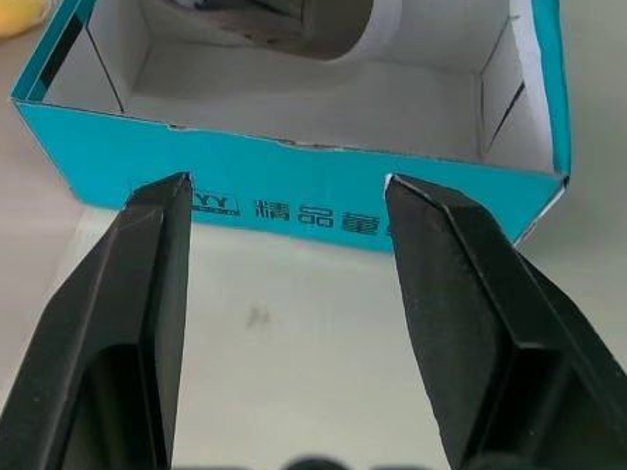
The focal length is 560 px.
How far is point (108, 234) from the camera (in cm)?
7.4
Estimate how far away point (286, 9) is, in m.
0.254
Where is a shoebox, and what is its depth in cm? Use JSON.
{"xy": [130, 94], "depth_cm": 31.7}
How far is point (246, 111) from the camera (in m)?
0.303
